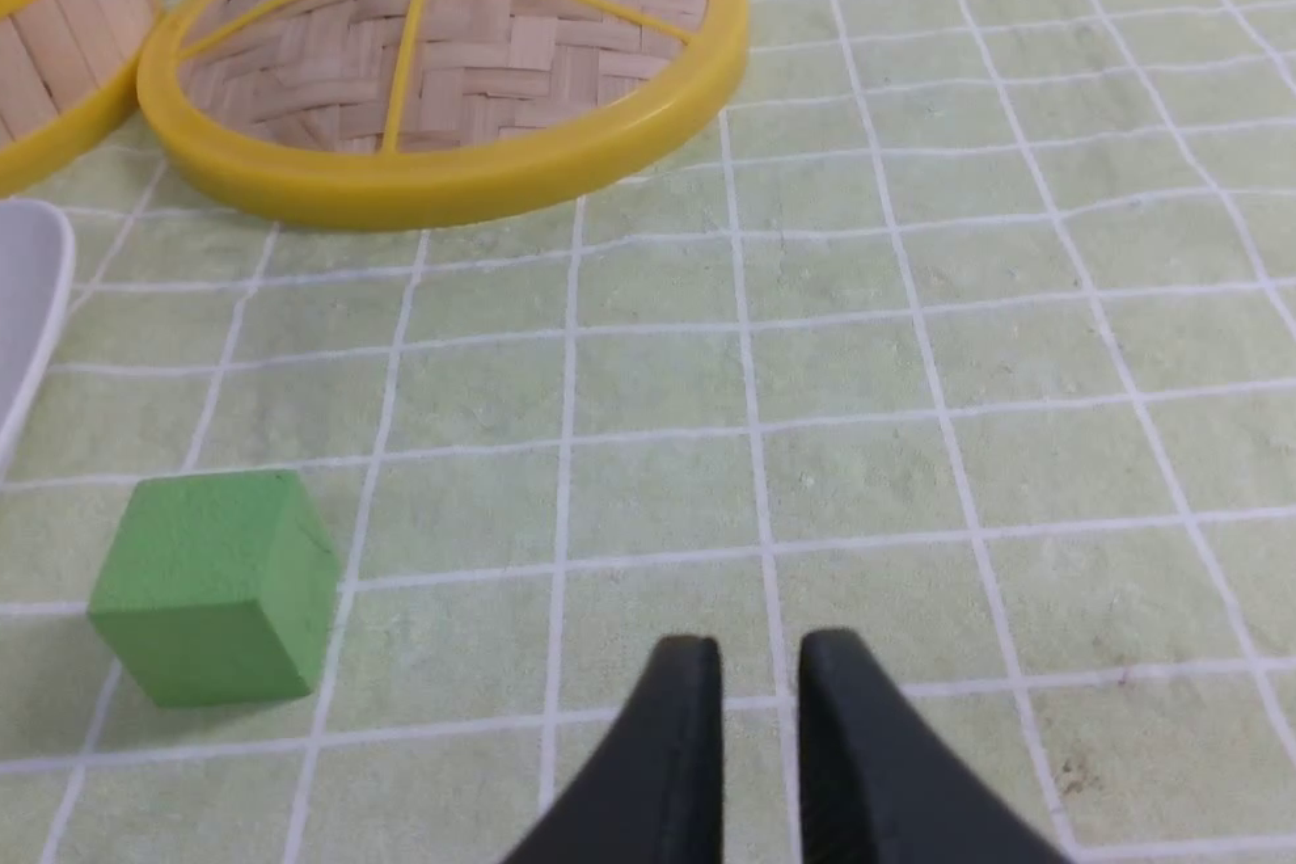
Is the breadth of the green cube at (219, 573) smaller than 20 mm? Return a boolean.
false
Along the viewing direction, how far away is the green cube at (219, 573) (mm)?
235 mm
